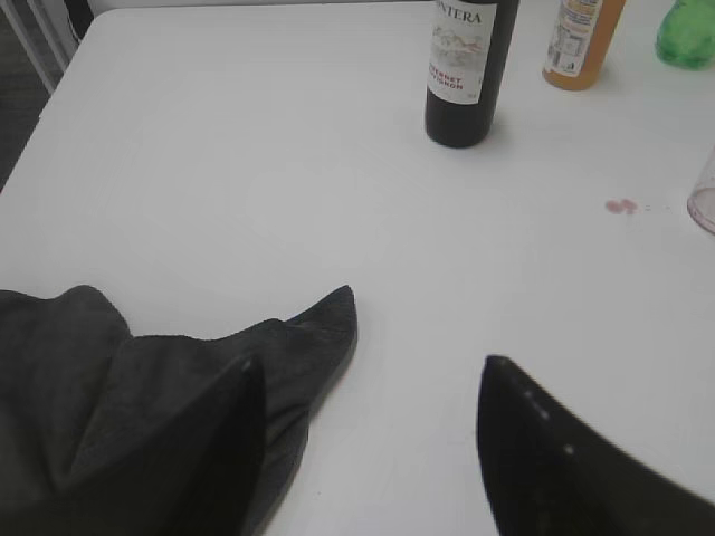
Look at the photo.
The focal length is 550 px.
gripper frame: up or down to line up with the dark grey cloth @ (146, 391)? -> down
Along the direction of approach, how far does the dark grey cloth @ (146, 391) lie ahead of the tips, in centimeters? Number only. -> 15.0
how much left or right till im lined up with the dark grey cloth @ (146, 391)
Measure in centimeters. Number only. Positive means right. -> -11.8
